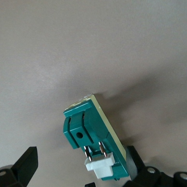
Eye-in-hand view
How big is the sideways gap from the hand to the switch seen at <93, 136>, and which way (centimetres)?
right: 1.3 cm
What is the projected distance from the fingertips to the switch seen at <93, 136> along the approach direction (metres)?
0.011 m
